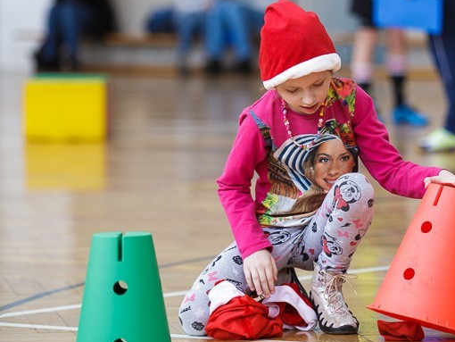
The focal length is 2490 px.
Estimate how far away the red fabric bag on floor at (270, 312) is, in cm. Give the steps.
Endpoints: (209, 312), (315, 313)
Physical size ≈ 21.6 cm
Size in the image = √((315 - 209)² + (313 - 312)²) = 106 px
Distance = focal length · physical size / size in the image = 2490 · 21.6 / 106 = 507.4 cm
